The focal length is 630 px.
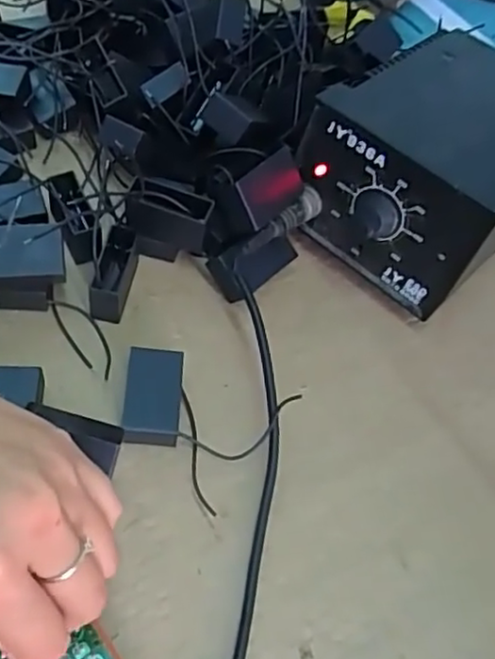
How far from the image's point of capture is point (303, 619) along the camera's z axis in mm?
285

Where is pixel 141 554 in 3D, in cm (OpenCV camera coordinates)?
(-4.9, 10.6, 28.7)

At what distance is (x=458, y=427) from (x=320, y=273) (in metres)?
0.120

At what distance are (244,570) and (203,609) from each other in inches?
1.05

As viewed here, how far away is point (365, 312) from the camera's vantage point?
39.1 cm

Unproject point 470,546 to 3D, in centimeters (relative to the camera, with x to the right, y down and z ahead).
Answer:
(10.5, 10.5, 31.7)

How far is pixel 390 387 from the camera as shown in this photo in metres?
0.361

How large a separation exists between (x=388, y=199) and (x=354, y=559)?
18.4cm

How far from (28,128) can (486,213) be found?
278 mm

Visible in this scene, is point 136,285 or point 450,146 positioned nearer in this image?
point 450,146

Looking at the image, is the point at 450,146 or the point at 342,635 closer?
the point at 342,635

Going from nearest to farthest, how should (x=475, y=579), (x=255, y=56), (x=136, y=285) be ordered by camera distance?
(x=475, y=579) < (x=136, y=285) < (x=255, y=56)

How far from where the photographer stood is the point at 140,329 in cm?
35.4

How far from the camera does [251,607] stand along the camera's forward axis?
285mm

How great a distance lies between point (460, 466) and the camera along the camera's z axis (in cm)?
34.0

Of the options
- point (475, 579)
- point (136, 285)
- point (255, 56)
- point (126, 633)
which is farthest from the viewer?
point (255, 56)

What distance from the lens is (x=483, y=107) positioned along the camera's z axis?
36.3 cm

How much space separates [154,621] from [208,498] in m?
0.063

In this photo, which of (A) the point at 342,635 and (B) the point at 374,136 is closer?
(A) the point at 342,635

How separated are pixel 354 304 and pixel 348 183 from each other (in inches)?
2.91

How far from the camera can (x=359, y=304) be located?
0.393m

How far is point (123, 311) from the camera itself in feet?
1.165

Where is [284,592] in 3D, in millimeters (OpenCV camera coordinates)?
(16, 121, 290)
